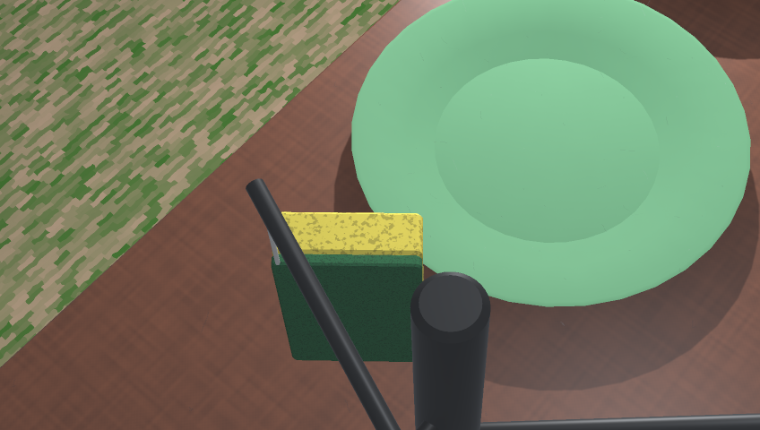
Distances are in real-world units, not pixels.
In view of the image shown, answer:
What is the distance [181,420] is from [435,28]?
322 millimetres

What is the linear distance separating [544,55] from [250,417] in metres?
0.326

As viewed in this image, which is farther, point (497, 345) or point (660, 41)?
point (660, 41)

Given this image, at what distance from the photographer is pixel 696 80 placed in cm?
78.4

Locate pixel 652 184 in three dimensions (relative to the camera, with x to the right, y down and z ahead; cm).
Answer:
(17.7, -2.0, 75.7)

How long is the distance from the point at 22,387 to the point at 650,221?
401 mm

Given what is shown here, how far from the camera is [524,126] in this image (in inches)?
30.92

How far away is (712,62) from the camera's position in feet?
2.574

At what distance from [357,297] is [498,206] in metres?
0.213

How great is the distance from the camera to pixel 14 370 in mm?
711

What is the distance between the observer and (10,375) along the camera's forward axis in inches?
27.93

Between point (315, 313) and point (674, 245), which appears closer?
point (315, 313)

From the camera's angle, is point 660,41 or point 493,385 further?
point 660,41

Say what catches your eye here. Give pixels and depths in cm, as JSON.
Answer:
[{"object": "plate", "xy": [553, 145], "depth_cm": 77.6}]

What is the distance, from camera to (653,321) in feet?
2.332

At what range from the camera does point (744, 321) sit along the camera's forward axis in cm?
70.8

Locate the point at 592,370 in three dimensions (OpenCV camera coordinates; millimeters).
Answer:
(127, 93, 696)

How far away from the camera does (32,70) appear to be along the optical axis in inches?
73.96
